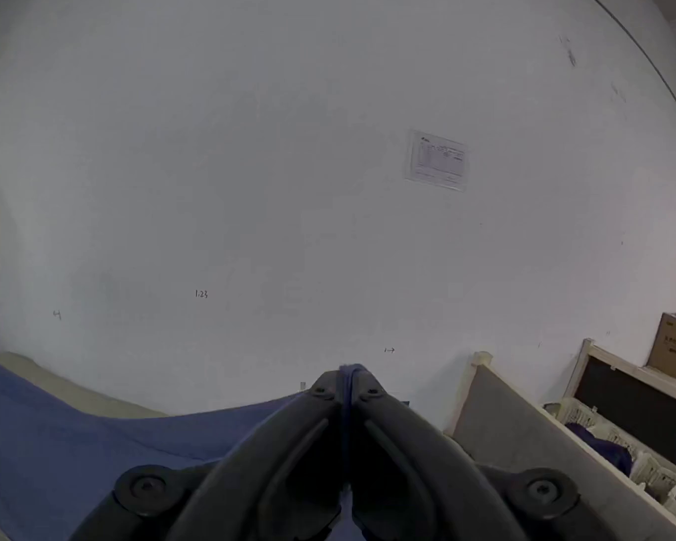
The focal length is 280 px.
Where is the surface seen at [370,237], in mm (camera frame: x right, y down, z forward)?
(98, -97, 833)

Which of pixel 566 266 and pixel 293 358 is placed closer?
pixel 293 358

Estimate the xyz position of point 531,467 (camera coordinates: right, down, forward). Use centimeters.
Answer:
(50.0, 53.7, 51.6)

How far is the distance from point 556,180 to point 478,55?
1.958 ft

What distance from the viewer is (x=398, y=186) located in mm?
816

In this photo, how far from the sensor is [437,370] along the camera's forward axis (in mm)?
956

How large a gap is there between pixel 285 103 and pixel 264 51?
0.20 meters

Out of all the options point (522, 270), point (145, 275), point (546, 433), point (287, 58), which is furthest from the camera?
point (522, 270)

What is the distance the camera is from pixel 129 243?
72.9cm

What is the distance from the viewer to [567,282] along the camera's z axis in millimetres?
999

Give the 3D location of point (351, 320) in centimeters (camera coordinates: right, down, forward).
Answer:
(4.1, 15.7, 87.2)

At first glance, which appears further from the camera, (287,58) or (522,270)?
(522,270)

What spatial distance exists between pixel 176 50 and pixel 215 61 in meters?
0.16

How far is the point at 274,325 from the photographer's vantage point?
0.84 meters

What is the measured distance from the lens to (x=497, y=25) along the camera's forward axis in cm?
73.1

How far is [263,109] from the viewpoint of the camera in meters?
0.72

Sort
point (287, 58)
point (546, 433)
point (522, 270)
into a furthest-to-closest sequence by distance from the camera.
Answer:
point (522, 270)
point (287, 58)
point (546, 433)

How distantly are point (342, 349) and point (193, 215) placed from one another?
61.2 centimetres

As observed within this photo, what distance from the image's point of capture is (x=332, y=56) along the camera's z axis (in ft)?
2.32

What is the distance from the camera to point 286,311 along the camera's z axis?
0.84 m

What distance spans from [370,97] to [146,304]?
95.3cm

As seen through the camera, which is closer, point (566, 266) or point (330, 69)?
point (330, 69)

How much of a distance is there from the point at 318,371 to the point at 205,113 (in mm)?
872
